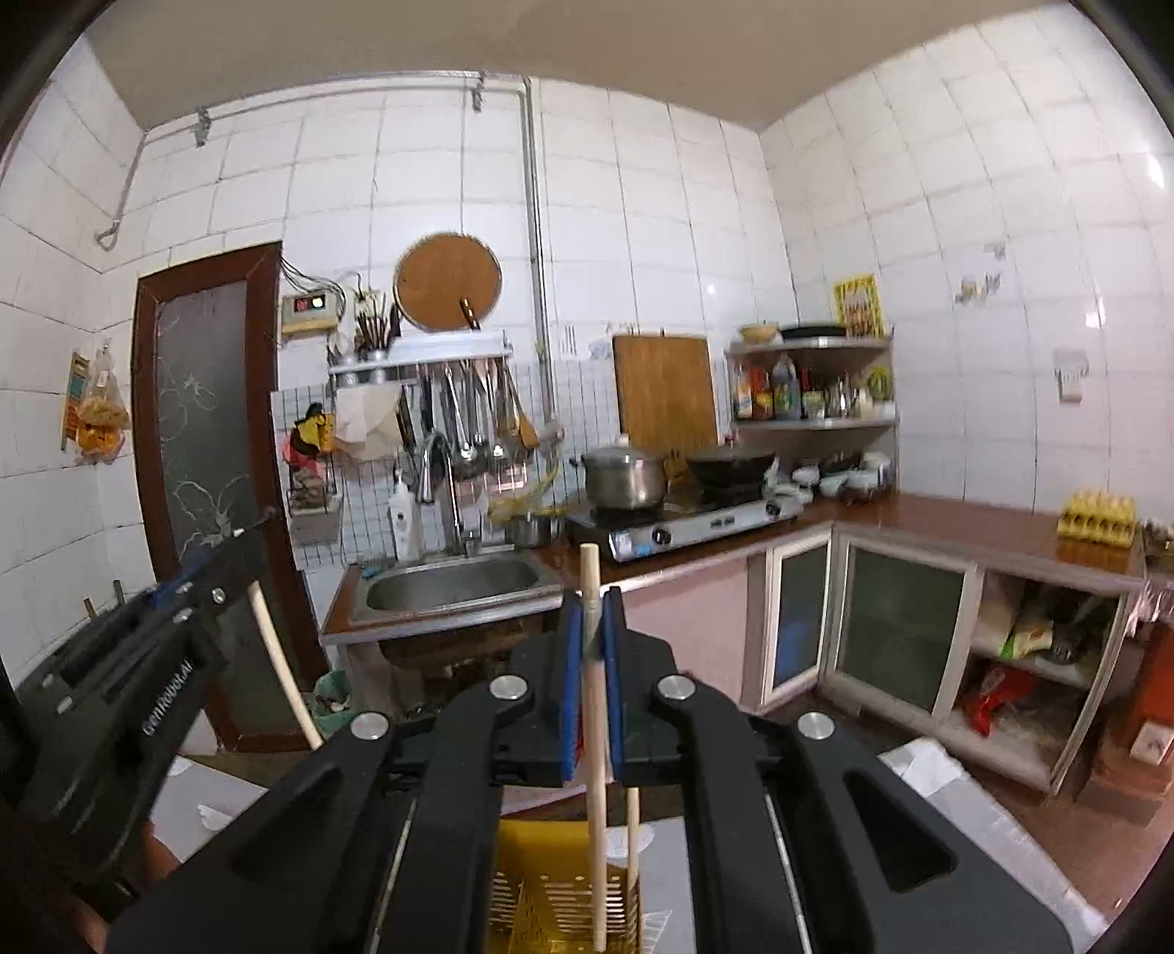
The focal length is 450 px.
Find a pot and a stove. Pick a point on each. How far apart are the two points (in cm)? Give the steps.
Pot: pixel (625, 478), depth ≈ 124.7 cm
Stove: pixel (695, 514), depth ≈ 125.0 cm
Offset across the image ≈ 22.3 cm
Depth offset = 125.0 - 124.7 = 0.3 cm
Distance = √(offset across the image² + depth offset²) = √(22.3² + 0.3²) = 22.3 cm
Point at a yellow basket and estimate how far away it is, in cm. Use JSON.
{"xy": [556, 856], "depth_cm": 19.7}
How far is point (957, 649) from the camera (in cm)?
91.2
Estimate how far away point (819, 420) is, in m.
1.61
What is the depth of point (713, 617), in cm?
126.7
